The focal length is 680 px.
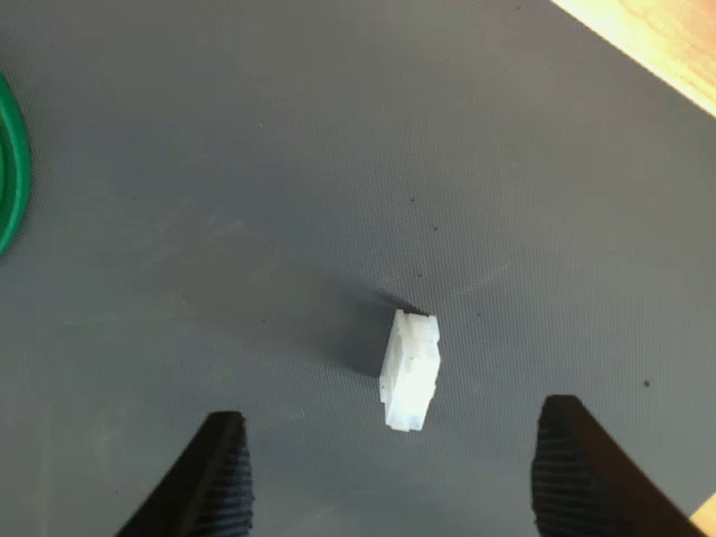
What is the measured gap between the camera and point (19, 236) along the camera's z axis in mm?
185

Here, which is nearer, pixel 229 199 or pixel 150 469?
pixel 229 199

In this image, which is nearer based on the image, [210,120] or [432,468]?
[210,120]

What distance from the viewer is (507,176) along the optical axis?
0.586 feet

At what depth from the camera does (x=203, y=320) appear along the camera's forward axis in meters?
0.20

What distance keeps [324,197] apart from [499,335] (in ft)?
0.21

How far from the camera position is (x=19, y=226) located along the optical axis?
0.18 metres

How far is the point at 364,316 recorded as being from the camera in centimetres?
19.4

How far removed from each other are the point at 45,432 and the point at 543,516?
0.16m

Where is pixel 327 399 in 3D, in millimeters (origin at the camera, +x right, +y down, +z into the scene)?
(-9, 40, 205)

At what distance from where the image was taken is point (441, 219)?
18.3 centimetres

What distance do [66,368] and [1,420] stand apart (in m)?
0.03

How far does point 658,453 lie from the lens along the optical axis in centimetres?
21.2

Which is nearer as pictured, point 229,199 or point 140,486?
point 229,199

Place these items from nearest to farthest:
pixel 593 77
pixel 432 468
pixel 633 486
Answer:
pixel 633 486
pixel 593 77
pixel 432 468

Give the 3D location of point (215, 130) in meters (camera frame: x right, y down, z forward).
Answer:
(-0.037, -0.035, 0.174)

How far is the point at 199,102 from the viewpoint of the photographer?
0.563 ft

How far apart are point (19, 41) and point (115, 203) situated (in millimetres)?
44

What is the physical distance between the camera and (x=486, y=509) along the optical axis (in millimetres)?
220

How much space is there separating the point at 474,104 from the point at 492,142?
0.01 metres

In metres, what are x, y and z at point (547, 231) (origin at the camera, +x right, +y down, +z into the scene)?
(0.051, -0.010, 0.184)

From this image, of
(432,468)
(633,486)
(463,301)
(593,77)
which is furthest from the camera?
(432,468)
